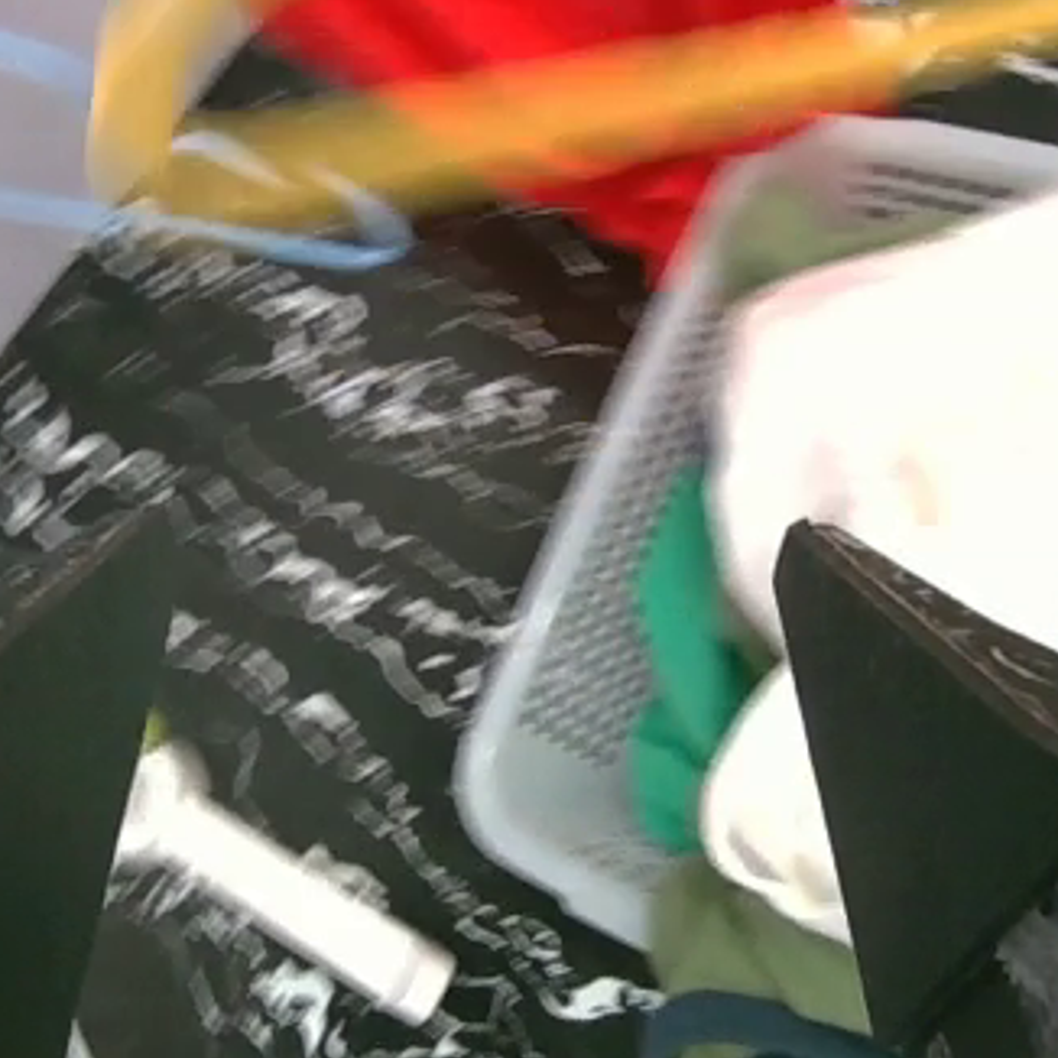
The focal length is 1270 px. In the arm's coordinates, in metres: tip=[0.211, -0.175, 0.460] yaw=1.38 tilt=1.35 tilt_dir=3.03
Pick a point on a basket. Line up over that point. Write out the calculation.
Basket: at (543, 806)
Going straight down, the gripper lands at: (815, 892)
Offset right in the image: about -0.096 m
Offset up in the image: about 0.026 m
Image right, in the arm's axes = (cos(yaw), sin(yaw)) = (cos(1.38), sin(1.38)) = (0.190, 0.982)
Image up, in the arm's axes = (-sin(yaw), cos(yaw)) = (-0.982, 0.190)
Move = offset right * image right + offset up * image up = -0.096 * (0.190, 0.982) + 0.026 * (-0.982, 0.190) = (-0.044, -0.089) m
Target = tip + move = (0.211, -0.175) + (-0.044, -0.089) = (0.167, -0.264) m
Distance to move = sqrt((-0.044)^2 + (-0.089)^2) = 0.099 m
Already lined up (within 0.02 m)? 0.099 >= 0.02, so no
